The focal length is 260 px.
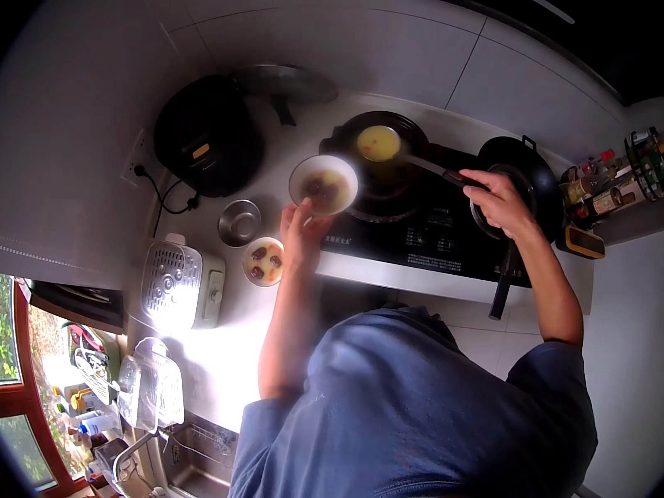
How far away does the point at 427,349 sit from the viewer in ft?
1.014

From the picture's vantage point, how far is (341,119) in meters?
0.755

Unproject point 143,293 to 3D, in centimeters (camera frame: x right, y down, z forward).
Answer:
(-56.6, 13.2, 60.4)

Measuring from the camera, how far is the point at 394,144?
50.4cm

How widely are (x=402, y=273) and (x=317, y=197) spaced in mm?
349

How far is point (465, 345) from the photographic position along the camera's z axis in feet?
4.756

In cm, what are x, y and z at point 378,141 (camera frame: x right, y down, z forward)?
(9.7, -23.2, 50.9)

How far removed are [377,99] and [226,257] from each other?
2.222 feet

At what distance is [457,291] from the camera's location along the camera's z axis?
749mm

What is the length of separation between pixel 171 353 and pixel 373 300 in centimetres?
107.4

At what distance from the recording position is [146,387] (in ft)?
2.081

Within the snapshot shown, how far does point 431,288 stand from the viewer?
2.353 feet

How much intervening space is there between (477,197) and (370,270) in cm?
38.2

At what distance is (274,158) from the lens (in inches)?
31.00

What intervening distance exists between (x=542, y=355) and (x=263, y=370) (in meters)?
0.443

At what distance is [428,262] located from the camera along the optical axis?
0.681 m

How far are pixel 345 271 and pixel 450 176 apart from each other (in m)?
0.368

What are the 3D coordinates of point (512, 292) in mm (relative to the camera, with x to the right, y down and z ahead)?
(1312, 326, 1504)
